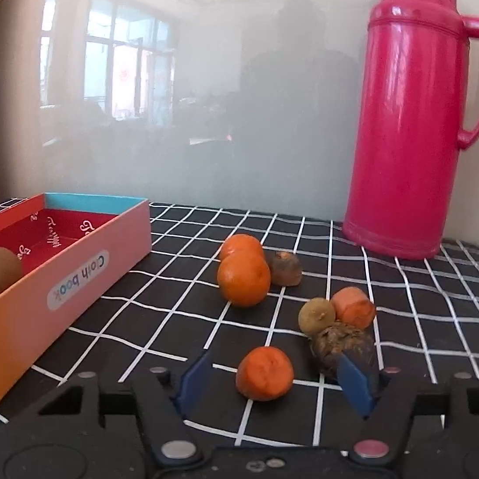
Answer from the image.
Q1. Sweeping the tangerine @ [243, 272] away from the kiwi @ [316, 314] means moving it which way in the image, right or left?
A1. left

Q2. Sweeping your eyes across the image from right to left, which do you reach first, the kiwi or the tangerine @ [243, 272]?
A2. the kiwi

